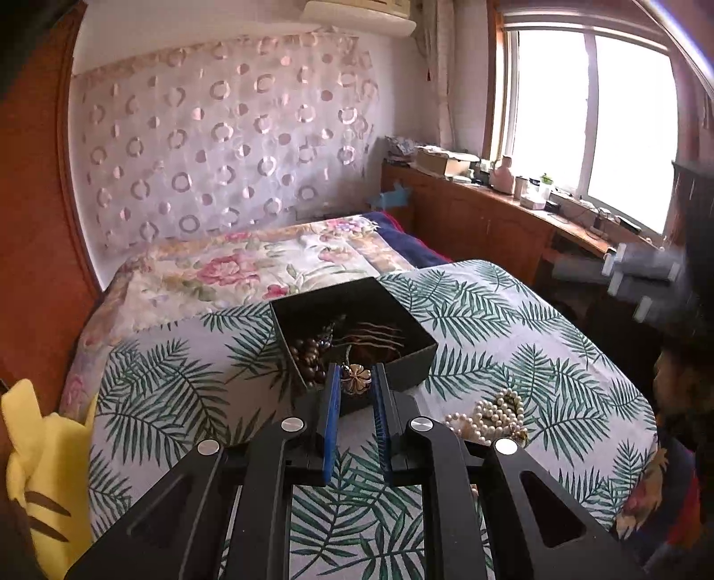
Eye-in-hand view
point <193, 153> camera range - 4.6 feet
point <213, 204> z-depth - 5.5 feet
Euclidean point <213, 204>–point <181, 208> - 0.8 feet
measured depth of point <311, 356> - 0.8 feet
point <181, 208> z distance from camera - 5.2 feet
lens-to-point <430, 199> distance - 5.7 feet
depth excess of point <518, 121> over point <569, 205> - 0.8 feet
